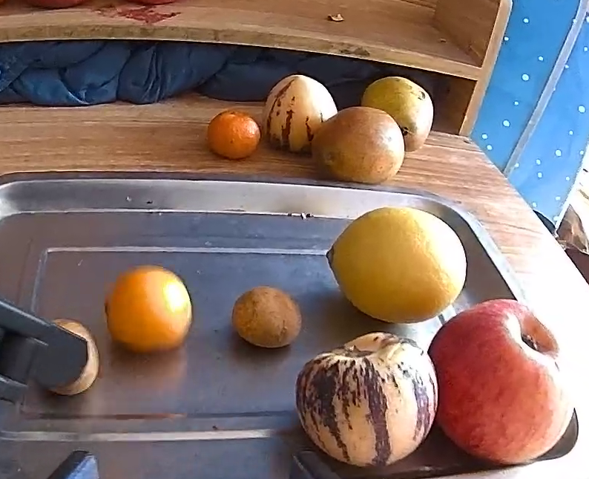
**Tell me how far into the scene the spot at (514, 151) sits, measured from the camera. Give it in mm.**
598 mm

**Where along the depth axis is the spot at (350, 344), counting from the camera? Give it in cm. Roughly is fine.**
21 cm

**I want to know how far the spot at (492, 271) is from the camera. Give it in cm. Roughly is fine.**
30 cm

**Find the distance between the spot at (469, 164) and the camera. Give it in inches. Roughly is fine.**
17 in

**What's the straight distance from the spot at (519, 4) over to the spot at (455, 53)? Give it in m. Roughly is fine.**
0.12 m

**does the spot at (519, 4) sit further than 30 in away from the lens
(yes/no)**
no

